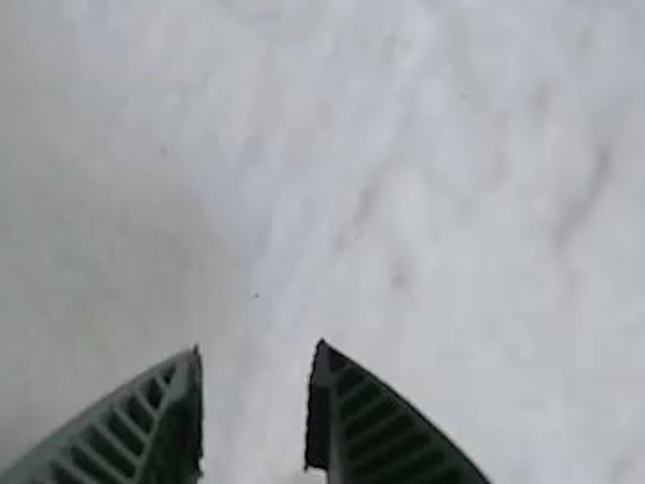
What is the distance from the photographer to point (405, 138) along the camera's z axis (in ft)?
0.566

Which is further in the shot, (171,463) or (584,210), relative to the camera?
(584,210)

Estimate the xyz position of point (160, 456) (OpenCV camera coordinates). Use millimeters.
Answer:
(-21, 28, 103)

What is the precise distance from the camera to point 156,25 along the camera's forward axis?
0.583 feet

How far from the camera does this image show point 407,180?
17.2 cm

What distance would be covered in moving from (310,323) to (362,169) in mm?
34

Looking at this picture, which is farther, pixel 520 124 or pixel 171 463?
pixel 520 124

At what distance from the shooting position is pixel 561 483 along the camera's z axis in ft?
0.543

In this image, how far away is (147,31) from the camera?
17.8 centimetres

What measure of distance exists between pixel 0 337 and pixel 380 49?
0.342 feet

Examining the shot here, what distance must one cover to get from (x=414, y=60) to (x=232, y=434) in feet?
0.289

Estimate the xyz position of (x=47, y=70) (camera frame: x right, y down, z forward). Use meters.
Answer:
(-0.062, -0.039, 0.178)

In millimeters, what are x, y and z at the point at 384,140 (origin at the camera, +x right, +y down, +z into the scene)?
(13, -21, 173)

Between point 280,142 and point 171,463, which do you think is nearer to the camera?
point 171,463

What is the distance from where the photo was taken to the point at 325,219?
6.78 inches

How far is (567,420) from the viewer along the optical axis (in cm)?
16.6

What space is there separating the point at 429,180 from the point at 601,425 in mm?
59

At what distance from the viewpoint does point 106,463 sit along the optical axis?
0.101m

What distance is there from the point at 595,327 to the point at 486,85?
0.054 m

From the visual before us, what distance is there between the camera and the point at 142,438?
105mm
